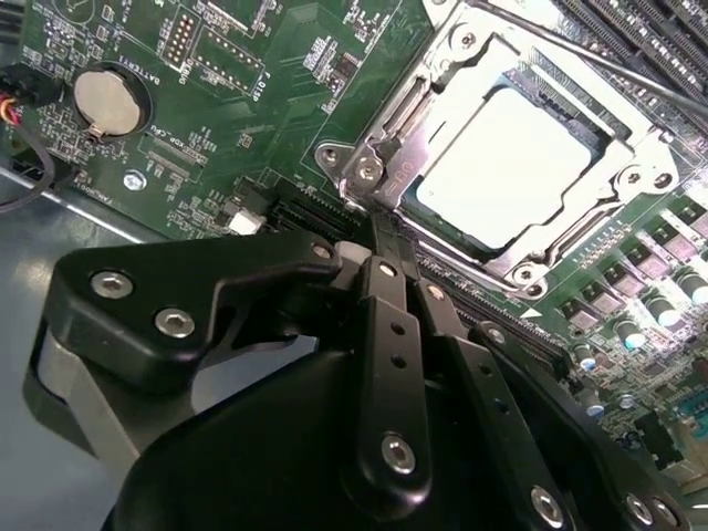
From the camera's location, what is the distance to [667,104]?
5.04 inches

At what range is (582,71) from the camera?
0.124m

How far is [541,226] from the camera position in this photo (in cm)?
14.7

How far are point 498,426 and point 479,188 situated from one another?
0.083m

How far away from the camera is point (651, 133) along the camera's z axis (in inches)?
5.20

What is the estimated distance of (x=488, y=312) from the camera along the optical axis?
0.172 meters

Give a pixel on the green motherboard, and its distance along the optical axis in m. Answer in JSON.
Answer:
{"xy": [222, 122], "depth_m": 0.140}

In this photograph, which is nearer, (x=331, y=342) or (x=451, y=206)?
(x=331, y=342)

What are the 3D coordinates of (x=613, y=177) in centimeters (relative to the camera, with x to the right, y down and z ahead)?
(8.3, -2.7, 13.8)

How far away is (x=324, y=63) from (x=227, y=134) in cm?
3.9

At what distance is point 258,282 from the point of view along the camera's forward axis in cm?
9.2

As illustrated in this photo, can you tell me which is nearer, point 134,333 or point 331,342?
point 134,333

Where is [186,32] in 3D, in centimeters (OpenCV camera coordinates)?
(-4.8, -6.7, 12.6)

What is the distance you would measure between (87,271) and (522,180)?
0.120 m

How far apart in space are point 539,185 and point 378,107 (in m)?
0.056

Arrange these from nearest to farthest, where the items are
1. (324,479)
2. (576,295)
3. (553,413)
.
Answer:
(324,479)
(553,413)
(576,295)

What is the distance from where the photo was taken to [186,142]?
0.145 meters

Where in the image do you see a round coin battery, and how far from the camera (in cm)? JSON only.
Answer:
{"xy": [107, 99], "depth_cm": 13.2}

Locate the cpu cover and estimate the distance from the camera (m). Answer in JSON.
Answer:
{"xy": [471, 54], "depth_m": 0.120}

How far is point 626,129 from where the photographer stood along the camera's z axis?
0.133 metres
